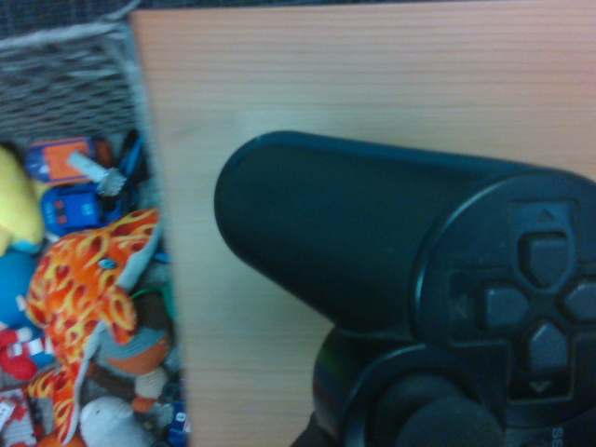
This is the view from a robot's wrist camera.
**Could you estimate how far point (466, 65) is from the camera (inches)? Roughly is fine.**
8 inches

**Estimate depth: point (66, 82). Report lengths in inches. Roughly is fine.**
17 inches

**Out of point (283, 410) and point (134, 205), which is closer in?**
point (283, 410)

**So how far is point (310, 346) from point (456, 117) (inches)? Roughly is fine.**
4 inches

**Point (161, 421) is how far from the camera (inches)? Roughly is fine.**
28 inches

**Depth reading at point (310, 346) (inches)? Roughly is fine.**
9 inches

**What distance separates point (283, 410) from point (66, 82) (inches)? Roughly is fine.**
13 inches

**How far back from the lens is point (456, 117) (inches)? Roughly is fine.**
8 inches

